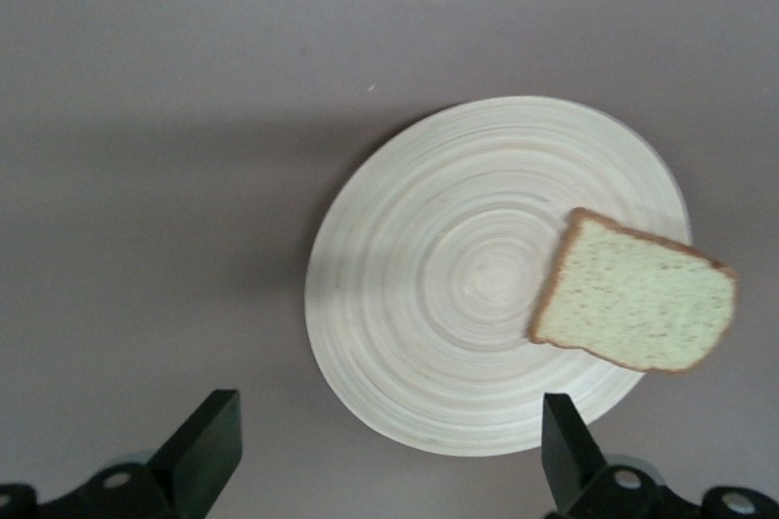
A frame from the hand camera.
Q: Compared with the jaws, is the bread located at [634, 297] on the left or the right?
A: right
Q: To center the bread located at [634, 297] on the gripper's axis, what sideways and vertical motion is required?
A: right by 0.172 m / down by 0.026 m
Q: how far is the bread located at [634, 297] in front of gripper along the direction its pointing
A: 0.230 m
